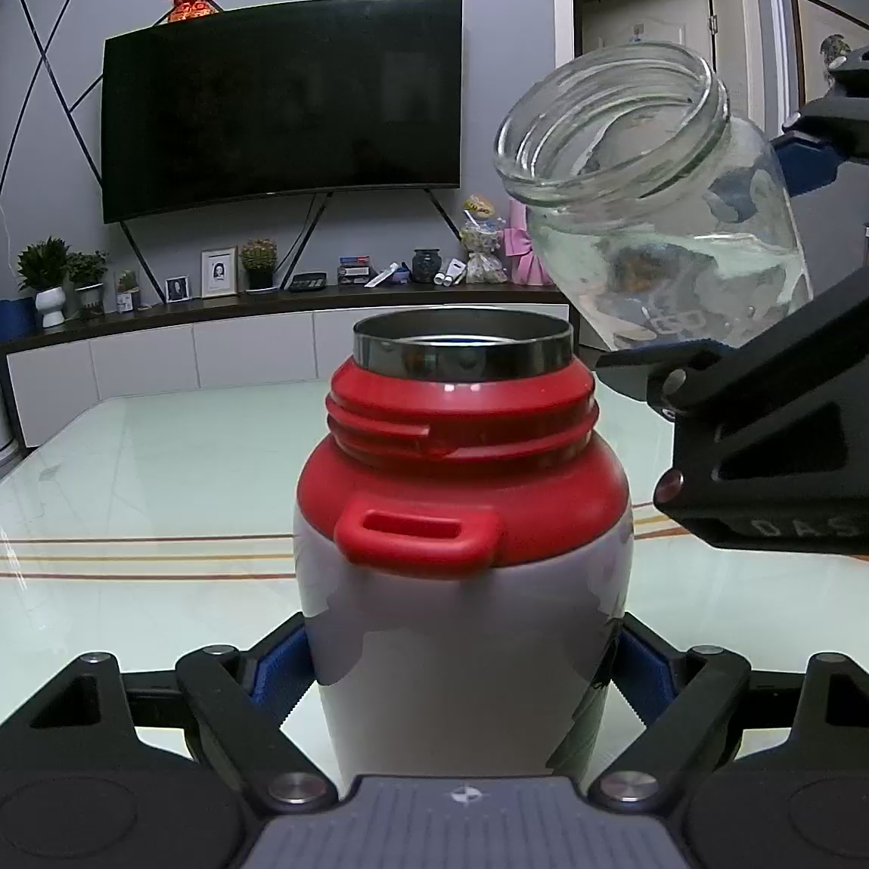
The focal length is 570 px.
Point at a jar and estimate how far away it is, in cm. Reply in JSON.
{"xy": [461, 527], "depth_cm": 8.4}
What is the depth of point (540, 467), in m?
0.09
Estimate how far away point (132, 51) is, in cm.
115.9
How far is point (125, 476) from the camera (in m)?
0.36
